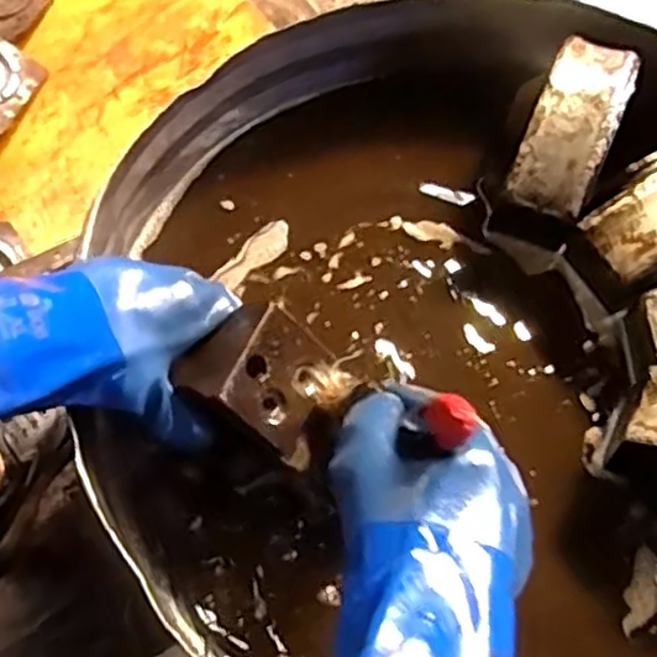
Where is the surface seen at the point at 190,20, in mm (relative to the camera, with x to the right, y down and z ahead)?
(-218, -483, 1273)

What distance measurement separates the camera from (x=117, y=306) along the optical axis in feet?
1.549

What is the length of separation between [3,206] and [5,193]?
2.1 centimetres

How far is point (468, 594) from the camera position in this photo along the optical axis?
322 mm

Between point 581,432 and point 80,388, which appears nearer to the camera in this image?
point 80,388

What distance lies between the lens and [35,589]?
82.6 cm

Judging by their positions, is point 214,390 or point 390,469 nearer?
point 390,469

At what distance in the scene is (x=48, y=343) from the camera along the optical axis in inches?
16.94

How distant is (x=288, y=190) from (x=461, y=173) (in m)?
0.149

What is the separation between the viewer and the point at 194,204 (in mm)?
677

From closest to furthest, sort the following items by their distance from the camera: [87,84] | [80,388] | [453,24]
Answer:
1. [80,388]
2. [453,24]
3. [87,84]

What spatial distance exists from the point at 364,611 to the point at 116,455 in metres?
0.306

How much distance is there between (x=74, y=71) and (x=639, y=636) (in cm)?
105.4

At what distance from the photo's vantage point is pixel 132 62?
1.223 metres

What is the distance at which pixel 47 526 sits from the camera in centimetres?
85.5

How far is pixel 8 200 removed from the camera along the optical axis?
3.565ft

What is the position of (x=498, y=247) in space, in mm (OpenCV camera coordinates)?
(138, -65, 666)

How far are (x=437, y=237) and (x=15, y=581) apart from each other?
570 mm

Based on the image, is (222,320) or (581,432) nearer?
(222,320)

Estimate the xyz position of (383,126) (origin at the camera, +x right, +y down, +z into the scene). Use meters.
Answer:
(0.047, -0.173, 0.704)

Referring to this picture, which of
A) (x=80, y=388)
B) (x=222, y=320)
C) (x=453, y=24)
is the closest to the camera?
(x=80, y=388)

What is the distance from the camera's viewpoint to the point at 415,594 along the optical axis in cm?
31.7

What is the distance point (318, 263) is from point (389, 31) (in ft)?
0.678
